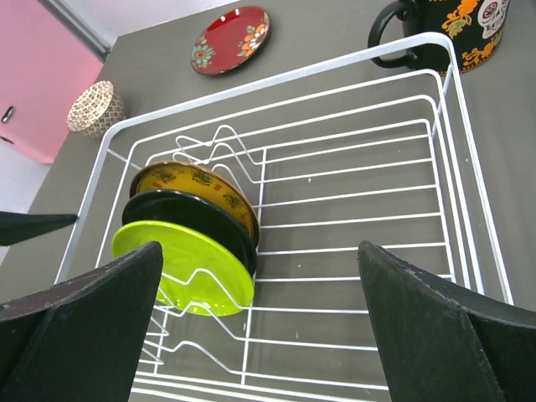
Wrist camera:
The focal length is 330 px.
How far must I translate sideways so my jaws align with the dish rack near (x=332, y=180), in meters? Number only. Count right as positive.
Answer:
0.080
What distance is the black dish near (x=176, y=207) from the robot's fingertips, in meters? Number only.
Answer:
0.181
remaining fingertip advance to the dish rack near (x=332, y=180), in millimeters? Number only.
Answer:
190
